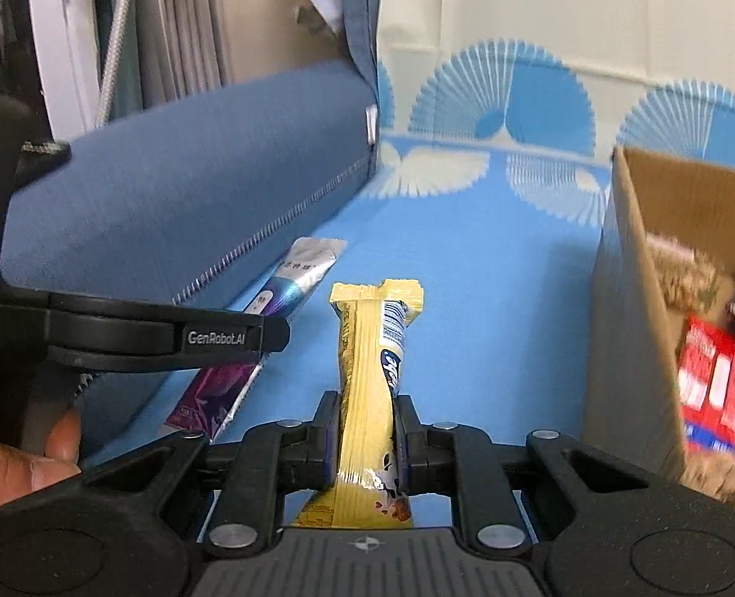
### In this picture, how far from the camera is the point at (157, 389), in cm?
30.3

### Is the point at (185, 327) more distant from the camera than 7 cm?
yes

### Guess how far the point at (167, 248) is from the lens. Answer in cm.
32.1

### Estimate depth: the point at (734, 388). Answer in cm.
20.7

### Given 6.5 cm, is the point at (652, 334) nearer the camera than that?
no

